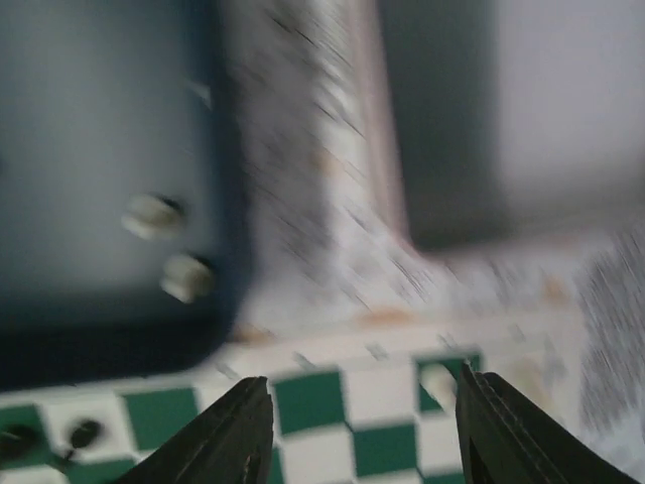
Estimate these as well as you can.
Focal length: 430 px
(1) Gripper-to-green-and-white chessboard @ (162,415) alignment offset, please. Reply in plain English.
Solution: About 106 mm left and 98 mm down.
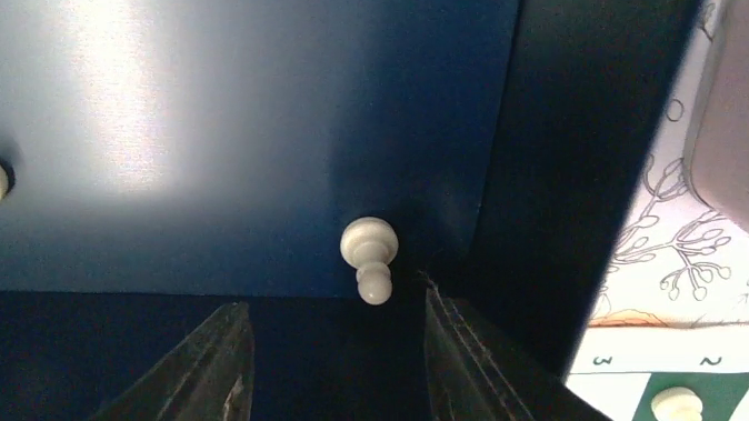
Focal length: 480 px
(2) Gripper-to-dark blue tray @ (200,54) alignment offset, please. Reply in plain English.
Solution: About 35 mm left and 46 mm up.
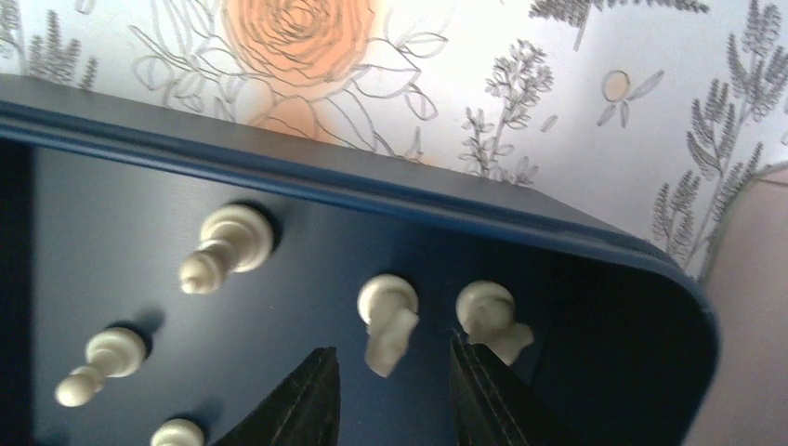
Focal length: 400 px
(3) Gripper-to-white knight @ (387,326) alignment offset, please. Reply in plain English.
Solution: About 4 mm left and 6 mm up.
